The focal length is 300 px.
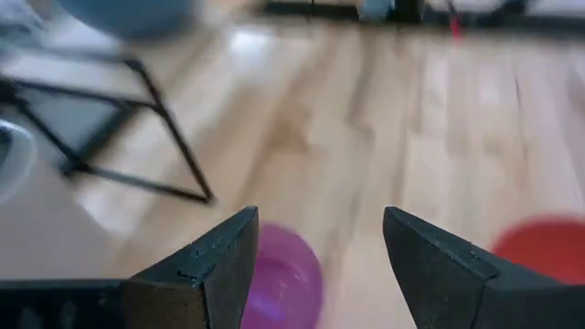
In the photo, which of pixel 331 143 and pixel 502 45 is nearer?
pixel 331 143

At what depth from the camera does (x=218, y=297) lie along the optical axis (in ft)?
0.222

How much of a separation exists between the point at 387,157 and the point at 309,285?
180 mm

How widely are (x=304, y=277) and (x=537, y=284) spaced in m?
0.243

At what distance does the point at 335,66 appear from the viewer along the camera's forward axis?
0.493 metres

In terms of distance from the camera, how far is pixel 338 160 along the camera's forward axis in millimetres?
365

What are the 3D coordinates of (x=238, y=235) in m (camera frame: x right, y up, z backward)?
(-0.015, -0.018, -0.081)

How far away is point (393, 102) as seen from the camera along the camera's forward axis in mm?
425

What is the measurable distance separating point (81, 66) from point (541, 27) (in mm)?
659

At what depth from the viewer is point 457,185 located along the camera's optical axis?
0.327 meters

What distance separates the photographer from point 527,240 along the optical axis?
0.229m

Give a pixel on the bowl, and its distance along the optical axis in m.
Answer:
(285,281), 0.278 m

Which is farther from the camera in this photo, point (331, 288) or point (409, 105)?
point (409, 105)

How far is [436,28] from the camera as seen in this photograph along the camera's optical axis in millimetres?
538

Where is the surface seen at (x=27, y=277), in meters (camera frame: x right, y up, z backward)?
(-0.214, -0.088, -0.235)

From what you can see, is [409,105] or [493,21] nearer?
[409,105]

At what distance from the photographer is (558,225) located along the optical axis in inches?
8.75

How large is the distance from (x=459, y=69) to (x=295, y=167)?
31.4 centimetres
